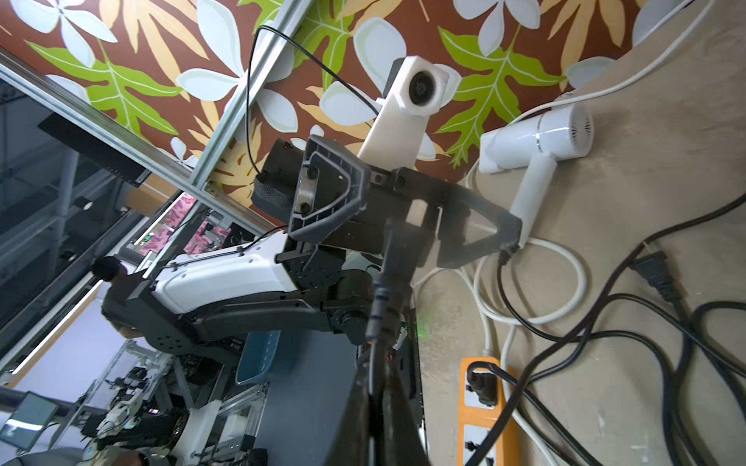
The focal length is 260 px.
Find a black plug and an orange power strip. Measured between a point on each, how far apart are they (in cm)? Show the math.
Black plug: at (483, 381), depth ≈ 26.4 cm
Orange power strip: at (478, 416), depth ≈ 27.0 cm
Gap across the image ≈ 3.7 cm
Depth gap = 27.0 - 26.4 = 0.6 cm
Straight-line distance = sqrt(gap across the image^2 + depth gap^2) = sqrt(3.7^2 + 0.6^2) = 3.7 cm
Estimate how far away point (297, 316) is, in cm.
36.8
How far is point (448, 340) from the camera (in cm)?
37.6
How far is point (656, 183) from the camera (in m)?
0.28
